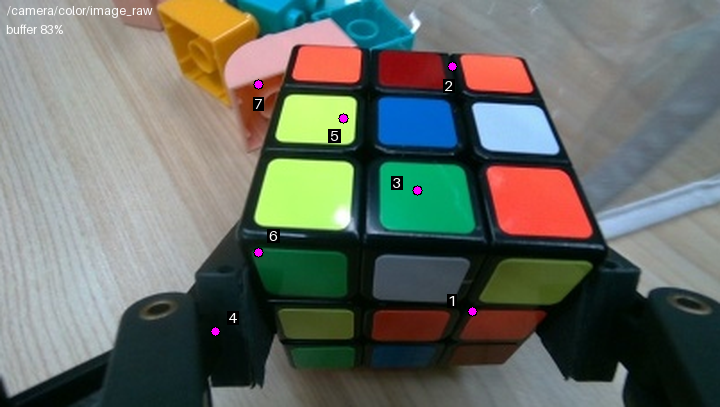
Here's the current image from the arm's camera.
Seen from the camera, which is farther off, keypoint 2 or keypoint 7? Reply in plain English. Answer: Between keypoint 2 and keypoint 7, the object deeper in the scene is keypoint 7.
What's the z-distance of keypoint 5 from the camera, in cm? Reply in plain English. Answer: Judging by eye, keypoint 5 is 7.9 cm from the camera.
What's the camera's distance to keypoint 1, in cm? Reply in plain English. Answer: Relative to the camera, keypoint 1 sits at a depth of 7.5 cm.
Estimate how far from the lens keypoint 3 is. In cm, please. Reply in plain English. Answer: From the viewpoint of this photo, keypoint 3 is 6.8 cm away.
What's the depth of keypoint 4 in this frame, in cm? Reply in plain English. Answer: The z-distance from the camera to keypoint 4 is 6.8 cm.
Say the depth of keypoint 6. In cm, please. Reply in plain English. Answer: In camera coordinates, keypoint 6 has a depth of 6.4 cm.
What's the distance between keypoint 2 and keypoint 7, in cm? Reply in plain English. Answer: Straight-line distance, keypoint 2 to keypoint 7: 6.6 cm.
